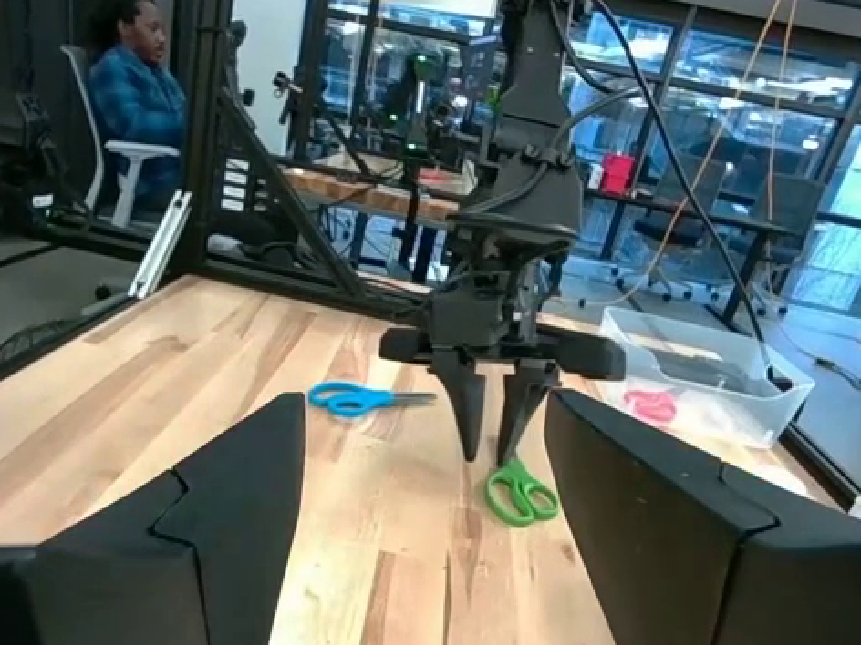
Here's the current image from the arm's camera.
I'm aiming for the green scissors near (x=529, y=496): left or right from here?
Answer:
right
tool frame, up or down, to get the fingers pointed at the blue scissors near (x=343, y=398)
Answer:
down
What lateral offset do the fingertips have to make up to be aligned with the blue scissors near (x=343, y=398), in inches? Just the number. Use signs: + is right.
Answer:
-1.9
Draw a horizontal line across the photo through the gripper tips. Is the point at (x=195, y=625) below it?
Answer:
Yep
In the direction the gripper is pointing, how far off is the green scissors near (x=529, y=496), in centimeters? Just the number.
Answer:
28.7
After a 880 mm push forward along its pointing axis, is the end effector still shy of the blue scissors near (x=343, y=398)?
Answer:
Nope
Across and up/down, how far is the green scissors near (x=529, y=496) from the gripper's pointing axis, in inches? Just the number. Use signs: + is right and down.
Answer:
4.0, 9.2
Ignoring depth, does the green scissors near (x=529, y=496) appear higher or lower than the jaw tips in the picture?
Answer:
Lower
